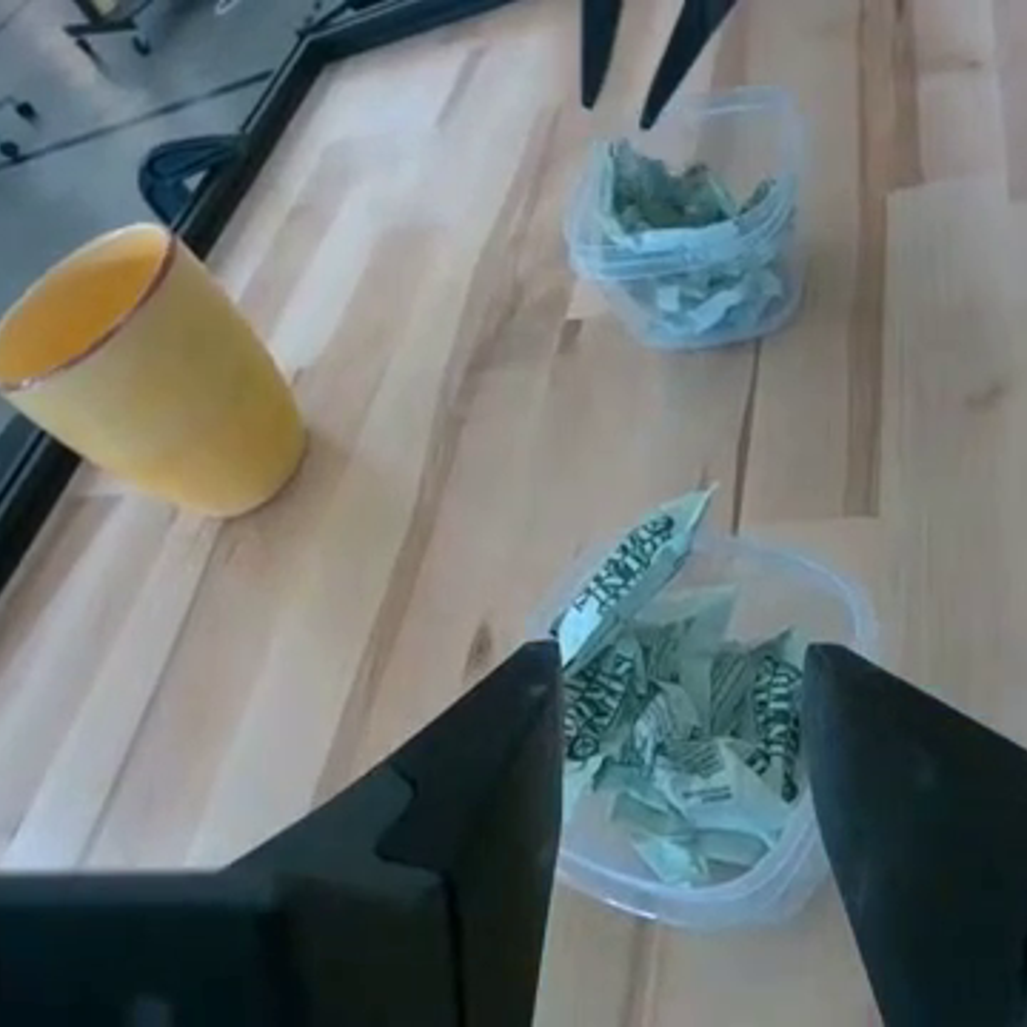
1. Ignore everything else; how wide is the orange cup?
Options: 16.0 centimetres | 8.1 centimetres | 4.1 centimetres
8.1 centimetres
2. What size is the orange cup along its longest edge?
Options: 8.5 centimetres | 12.4 centimetres
12.4 centimetres
3. Say the depth of the orange cup.
Options: 32.2 centimetres | 21.2 centimetres
32.2 centimetres
